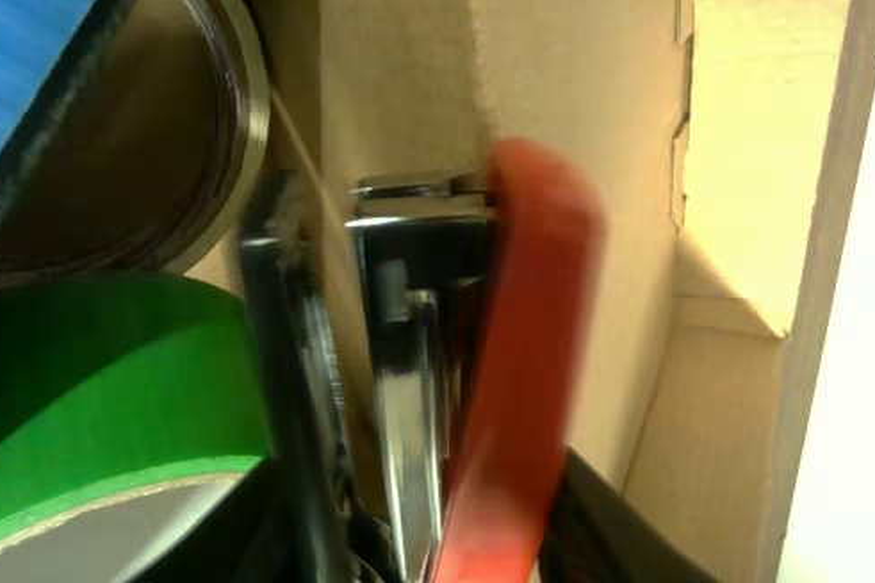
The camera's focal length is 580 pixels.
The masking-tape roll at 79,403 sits 5.8cm from the gripper's fingertips.
